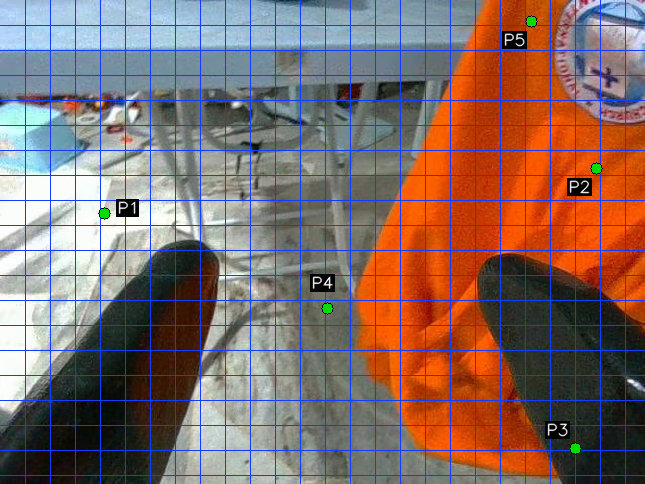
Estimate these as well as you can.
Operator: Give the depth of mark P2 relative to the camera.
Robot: about 26.0 cm
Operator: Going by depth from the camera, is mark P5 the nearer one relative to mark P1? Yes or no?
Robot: yes
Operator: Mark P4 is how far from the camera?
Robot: about 105.6 cm
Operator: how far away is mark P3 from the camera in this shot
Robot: about 6.7 cm
